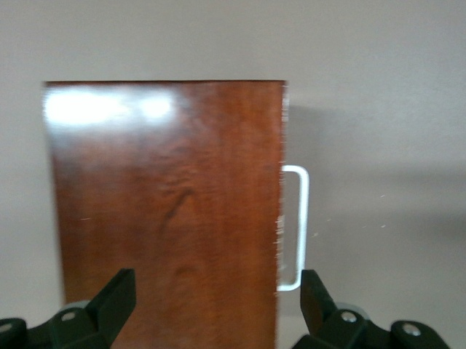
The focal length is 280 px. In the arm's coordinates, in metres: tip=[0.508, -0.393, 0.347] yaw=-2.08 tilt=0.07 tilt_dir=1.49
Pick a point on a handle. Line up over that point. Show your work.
Handle: at (302, 225)
Where the gripper would land: (234, 220)
Offset right in the picture ≈ 0.109 m
Offset up in the picture ≈ -0.068 m
Picture right, in the arm's axes = (cos(yaw), sin(yaw)) = (cos(-2.08), sin(-2.08)) = (-0.487, -0.873)
Picture up, in the arm's axes = (-sin(yaw), cos(yaw)) = (0.873, -0.487)
Move = offset right × picture right + offset up × picture up = 0.109 × (-0.487, -0.873) + (-0.068) × (0.873, -0.487) = (-0.112, -0.062) m
Goal = tip + move = (0.508, -0.393) + (-0.112, -0.062) = (0.396, -0.455) m
Length of the move = √((-0.112)² + (-0.062)²) = 0.128 m
Lined up to begin with (within 0.02 m)? 0.128 ≥ 0.02, so no
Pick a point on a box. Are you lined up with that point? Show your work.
Box: at (168, 203)
Where the gripper would land: (234, 220)
Offset right in the picture ≈ -0.071 m
Offset up in the picture ≈ 0.019 m
Picture right, in the arm's axes = (cos(yaw), sin(yaw)) = (cos(-2.08), sin(-2.08)) = (-0.487, -0.873)
Picture up, in the arm's axes = (-sin(yaw), cos(yaw)) = (0.873, -0.487)
Move = offset right × picture right + offset up × picture up = -0.071 × (-0.487, -0.873) + 0.019 × (0.873, -0.487) = (0.051, 0.053) m
Goal = tip + move = (0.508, -0.393) + (0.051, 0.053) = (0.559, -0.340) m
Length of the move = √(0.051² + 0.053²) = 0.074 m
Lined up (within 0.02 m)? 0.074 ≥ 0.02, so no
